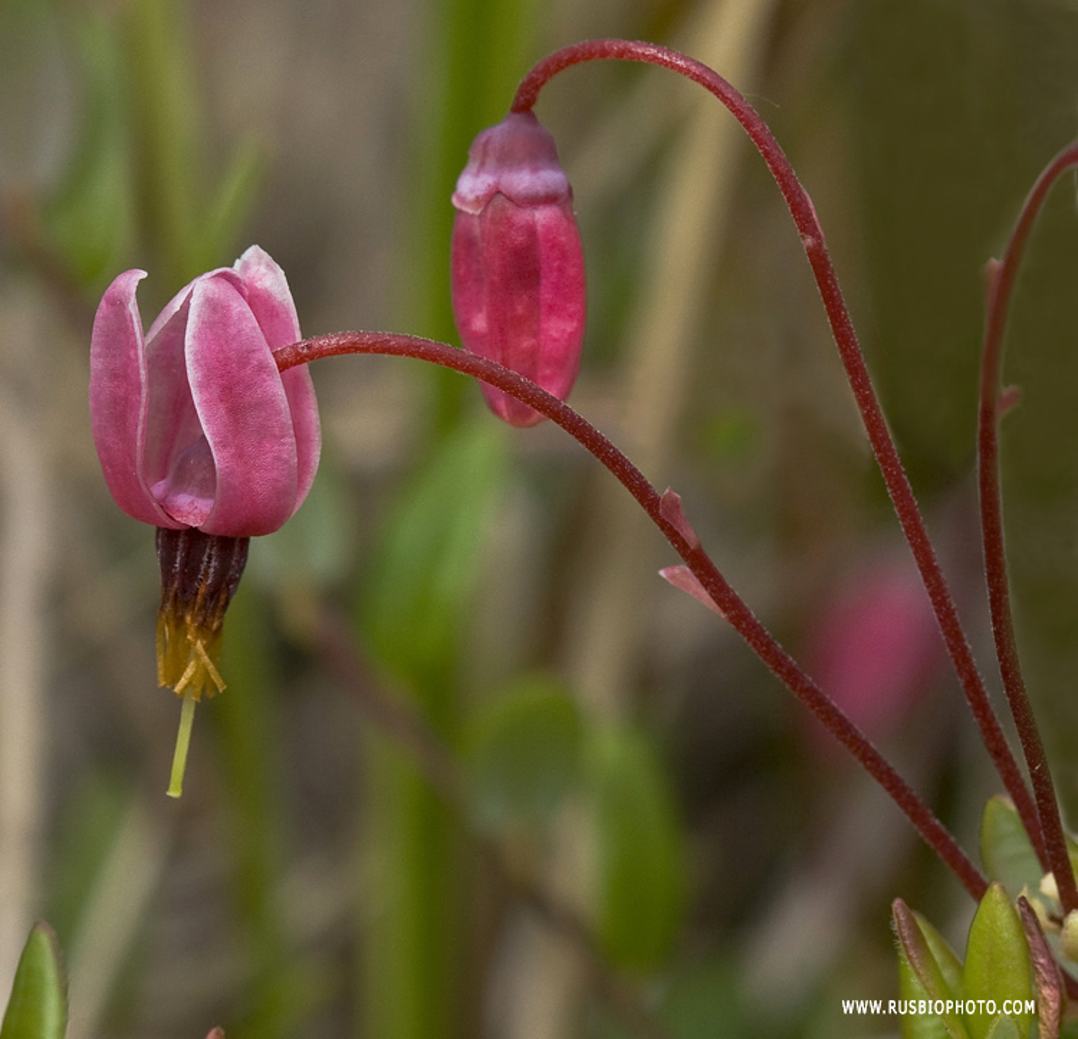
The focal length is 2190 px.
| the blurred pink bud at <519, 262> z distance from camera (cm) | 5.7 |
